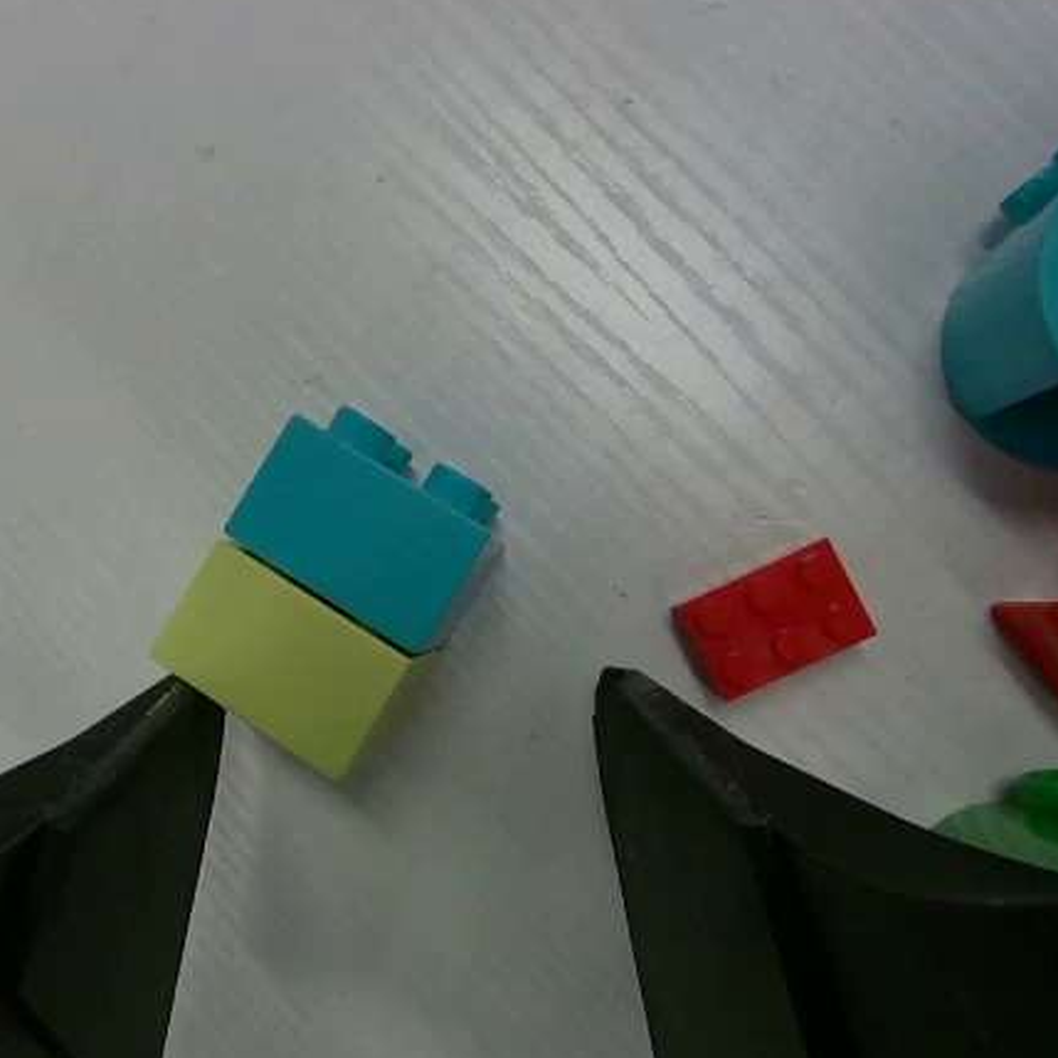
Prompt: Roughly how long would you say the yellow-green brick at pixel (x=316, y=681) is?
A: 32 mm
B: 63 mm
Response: A

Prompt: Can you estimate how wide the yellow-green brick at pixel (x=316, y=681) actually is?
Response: 19 mm

